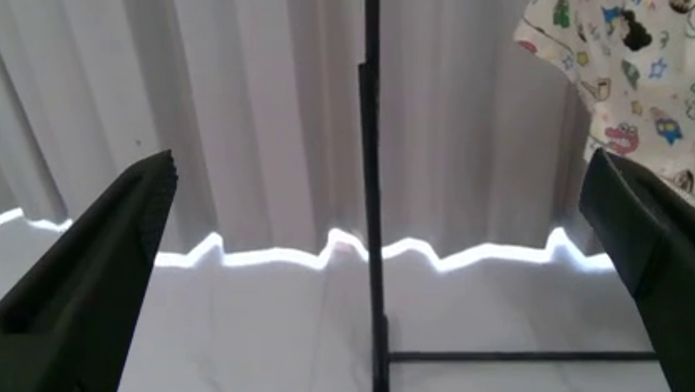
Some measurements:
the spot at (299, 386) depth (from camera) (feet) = 3.9
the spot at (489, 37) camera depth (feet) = 4.0
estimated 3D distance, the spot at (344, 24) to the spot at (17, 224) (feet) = 3.9
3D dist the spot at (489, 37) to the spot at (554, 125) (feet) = 0.9
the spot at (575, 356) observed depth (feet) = 3.9
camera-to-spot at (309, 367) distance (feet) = 4.0
